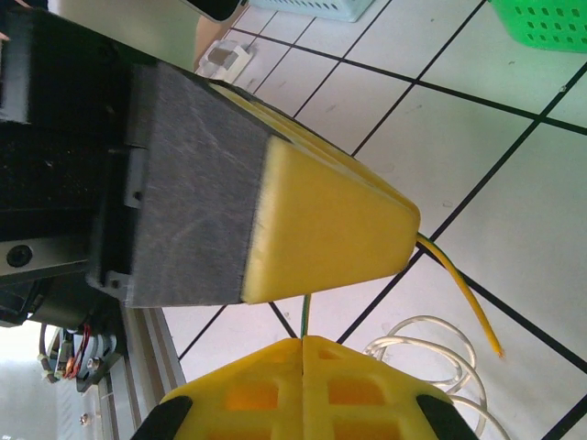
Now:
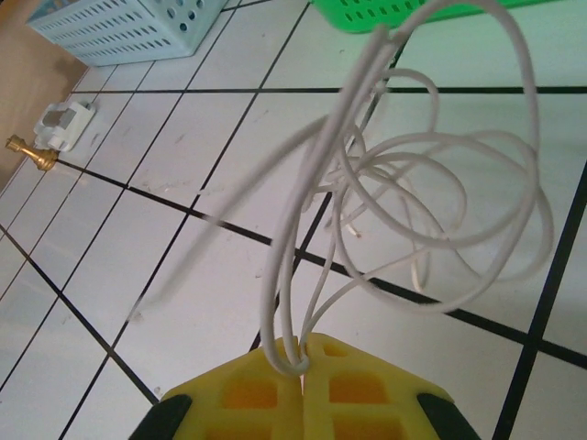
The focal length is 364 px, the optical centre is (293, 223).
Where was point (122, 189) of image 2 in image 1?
hidden
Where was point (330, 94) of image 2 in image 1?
[489, 108]
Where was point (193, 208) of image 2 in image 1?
hidden
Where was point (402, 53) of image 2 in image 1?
[574, 85]
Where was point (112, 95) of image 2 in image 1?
[270, 43]
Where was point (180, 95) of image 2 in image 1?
[336, 63]
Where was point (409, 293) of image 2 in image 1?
[511, 311]
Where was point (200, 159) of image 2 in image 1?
[348, 135]
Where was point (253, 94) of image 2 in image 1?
[409, 84]
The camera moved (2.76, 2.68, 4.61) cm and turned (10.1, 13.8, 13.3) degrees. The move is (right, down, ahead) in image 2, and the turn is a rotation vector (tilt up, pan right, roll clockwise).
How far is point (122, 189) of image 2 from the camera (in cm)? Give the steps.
Match in image 1: hidden, so can't triangulate
Depth by eye ~ 30.7 cm
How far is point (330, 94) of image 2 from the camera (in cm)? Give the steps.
Match in image 1: (489, 108)
Lens distortion: small
Without the rotation = (489, 108) rotated by (-10.1, -13.8, -13.3) degrees = (362, 155)
Shift in y = 155 - 94 = 61 px
Pixels from centre = 155 - 223 = -68 px
Depth = (focal length * move down - pixels from centre * move ahead) / shift = (364 * 2.68 - (-68) * 4.61) / 61 = (975.52 - (-313.48)) / 61 = 1289 / 61 = 21.1 cm
